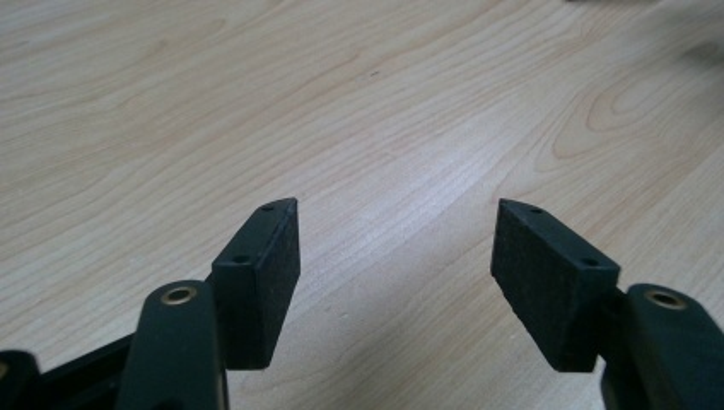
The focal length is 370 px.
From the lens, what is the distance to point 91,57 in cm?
23.9

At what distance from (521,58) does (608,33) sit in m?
0.069

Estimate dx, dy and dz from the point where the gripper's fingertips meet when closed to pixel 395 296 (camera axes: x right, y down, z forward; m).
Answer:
(0.004, 0.029, 0.034)

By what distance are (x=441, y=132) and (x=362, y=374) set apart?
0.412 ft

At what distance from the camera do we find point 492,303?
0.477 feet

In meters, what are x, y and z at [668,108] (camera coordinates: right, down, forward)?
(0.170, -0.054, 0.204)

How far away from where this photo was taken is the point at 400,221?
0.546ft

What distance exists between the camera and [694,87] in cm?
21.3

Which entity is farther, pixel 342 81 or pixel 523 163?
pixel 342 81

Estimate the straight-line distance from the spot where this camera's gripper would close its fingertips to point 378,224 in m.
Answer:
0.053

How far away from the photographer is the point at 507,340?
13.8 centimetres

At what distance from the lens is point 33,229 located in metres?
0.167

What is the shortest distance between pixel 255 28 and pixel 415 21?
0.364 ft

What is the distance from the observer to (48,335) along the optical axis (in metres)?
0.141

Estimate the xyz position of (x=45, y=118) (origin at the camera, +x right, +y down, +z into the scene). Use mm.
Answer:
(-179, -49, 207)

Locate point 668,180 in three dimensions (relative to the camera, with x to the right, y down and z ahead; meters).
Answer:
(0.147, -0.012, 0.177)

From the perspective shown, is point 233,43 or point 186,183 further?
point 233,43

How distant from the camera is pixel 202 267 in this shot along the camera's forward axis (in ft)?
0.511

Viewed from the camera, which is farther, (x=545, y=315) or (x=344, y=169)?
(x=344, y=169)

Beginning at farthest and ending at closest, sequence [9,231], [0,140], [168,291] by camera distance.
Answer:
1. [0,140]
2. [9,231]
3. [168,291]

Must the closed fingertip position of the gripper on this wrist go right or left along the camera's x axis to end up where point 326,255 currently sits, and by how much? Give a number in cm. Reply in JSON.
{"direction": "left", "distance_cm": 2.5}

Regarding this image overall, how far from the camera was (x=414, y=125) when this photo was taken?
200 millimetres

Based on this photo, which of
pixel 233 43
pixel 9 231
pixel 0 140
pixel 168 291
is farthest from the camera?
pixel 233 43

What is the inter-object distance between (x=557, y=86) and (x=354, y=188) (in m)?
0.139

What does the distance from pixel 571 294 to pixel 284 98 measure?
0.184 m

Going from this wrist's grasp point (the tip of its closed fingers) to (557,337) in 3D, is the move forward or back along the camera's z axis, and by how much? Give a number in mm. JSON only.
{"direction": "back", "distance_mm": 39}

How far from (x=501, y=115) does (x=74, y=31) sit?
28.9cm
